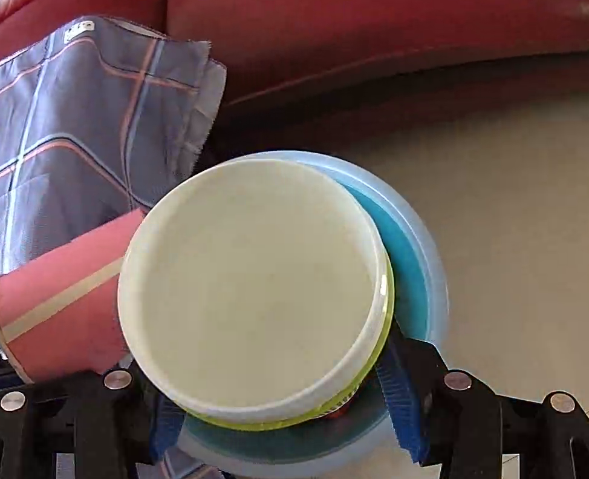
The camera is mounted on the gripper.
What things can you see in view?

Pale round bowl or lid, blue round container, plaid cloth, red object with a tan stripe, dark red furniture, beige floor, black gripper fingers.

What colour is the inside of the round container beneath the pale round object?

The inside of the container is teal blue.

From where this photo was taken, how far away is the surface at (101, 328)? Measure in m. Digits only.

0.133

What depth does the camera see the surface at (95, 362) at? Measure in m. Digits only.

0.134

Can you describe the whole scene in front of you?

A pale cream bowl or lid with a yellow-green edge below it is in front of my black gripper fingers, over a round blue container. To the left are a blue-grey plaid cloth and a red object with a tan stripe. A dark red, shiny surface like a sofa runs along the top, and a plain beige floor is on the right.

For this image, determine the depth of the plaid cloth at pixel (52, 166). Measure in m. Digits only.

0.249

